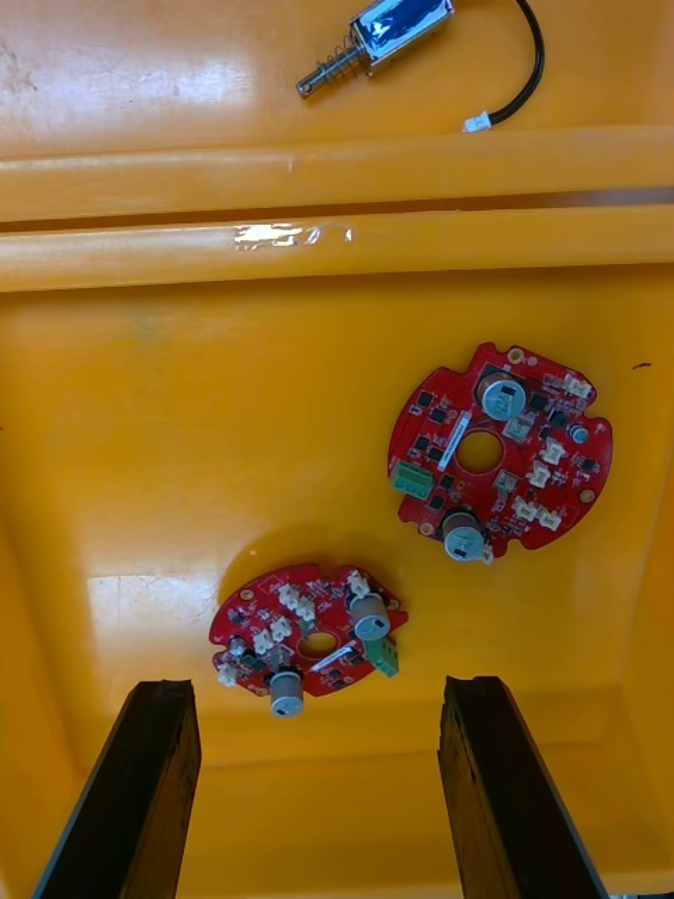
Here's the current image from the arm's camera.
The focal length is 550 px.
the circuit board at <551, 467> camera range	9.0 inches.
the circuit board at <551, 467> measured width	3.6 inches.
